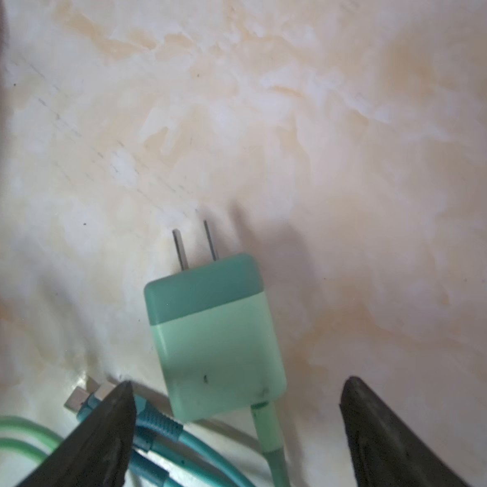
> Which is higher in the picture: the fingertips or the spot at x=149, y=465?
the fingertips
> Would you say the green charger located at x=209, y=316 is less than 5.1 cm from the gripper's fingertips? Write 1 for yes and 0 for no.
1
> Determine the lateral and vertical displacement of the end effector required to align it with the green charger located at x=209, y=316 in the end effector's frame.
left 0.8 cm and up 2.4 cm
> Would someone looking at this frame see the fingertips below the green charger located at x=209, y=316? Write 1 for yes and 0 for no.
1
